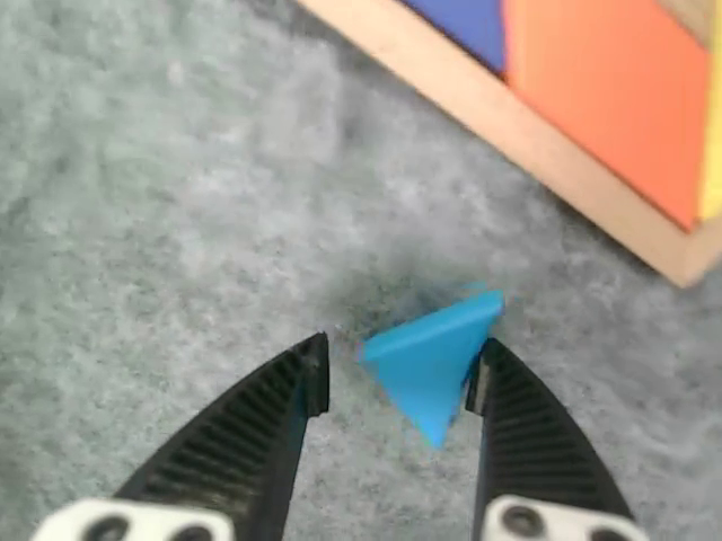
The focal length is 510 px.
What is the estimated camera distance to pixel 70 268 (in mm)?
122

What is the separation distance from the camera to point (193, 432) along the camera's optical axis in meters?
0.09

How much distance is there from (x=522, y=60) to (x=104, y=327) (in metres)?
0.11

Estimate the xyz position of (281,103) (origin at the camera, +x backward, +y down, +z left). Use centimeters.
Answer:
(-10.4, -3.3, 1.5)

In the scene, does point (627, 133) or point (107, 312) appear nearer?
point (627, 133)

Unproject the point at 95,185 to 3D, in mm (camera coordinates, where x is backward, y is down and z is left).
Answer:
(-114, -17, 58)

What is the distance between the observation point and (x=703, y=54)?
9.2 centimetres

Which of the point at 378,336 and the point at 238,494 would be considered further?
the point at 378,336

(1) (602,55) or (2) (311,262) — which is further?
(2) (311,262)

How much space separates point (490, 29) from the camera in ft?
0.30

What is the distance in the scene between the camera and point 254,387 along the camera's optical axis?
10.3cm

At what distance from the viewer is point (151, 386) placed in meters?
0.14

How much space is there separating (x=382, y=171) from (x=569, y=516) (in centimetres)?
7.1

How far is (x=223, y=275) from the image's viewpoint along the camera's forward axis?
0.397 feet

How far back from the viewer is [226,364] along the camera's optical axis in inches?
5.16

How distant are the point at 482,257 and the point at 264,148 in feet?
0.18

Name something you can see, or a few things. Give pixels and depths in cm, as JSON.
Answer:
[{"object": "light blue triangle", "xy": [436, 355], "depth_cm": 11.6}, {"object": "wooden tray", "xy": [530, 140], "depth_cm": 9.9}]
